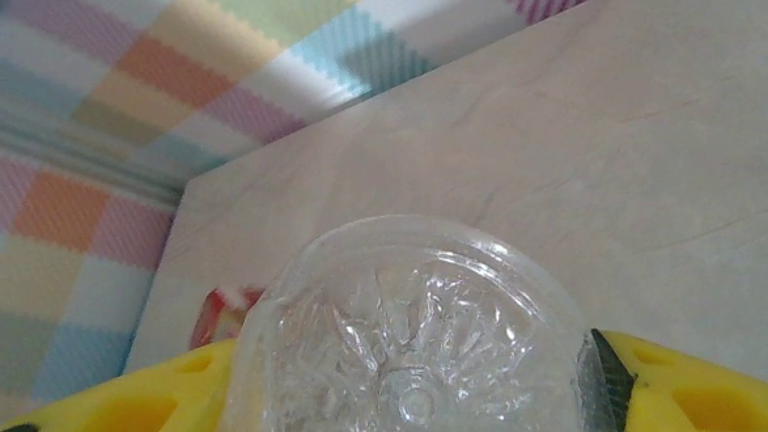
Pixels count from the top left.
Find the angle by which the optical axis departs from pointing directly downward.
Approx. 53°

